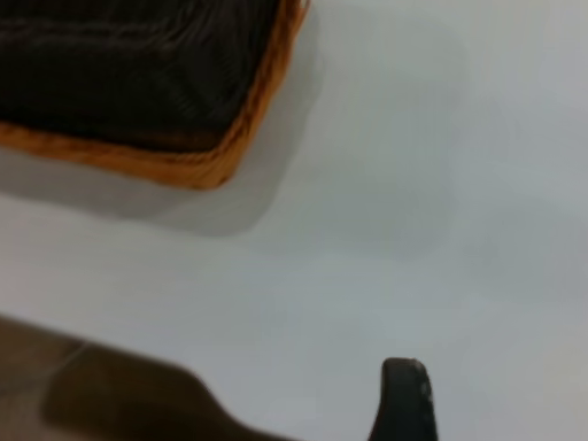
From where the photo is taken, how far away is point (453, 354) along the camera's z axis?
0.442m

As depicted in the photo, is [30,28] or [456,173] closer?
[30,28]

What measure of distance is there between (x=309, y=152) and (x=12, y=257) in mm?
218

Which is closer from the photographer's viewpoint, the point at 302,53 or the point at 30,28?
the point at 30,28

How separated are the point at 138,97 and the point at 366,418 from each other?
234 millimetres

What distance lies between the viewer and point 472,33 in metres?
0.531

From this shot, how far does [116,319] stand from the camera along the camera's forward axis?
18.37 inches

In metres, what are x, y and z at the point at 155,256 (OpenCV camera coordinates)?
(-0.094, 0.025, 0.481)

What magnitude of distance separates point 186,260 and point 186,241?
13 mm

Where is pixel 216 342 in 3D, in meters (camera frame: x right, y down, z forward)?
(-0.050, 0.079, 0.456)

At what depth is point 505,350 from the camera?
17.36 inches

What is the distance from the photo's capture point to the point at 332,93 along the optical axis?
52.0 centimetres

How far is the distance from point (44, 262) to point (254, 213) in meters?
0.146

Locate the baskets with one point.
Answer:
(116, 49)

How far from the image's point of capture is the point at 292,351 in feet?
1.478

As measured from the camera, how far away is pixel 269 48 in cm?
44.8

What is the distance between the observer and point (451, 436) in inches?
3.81
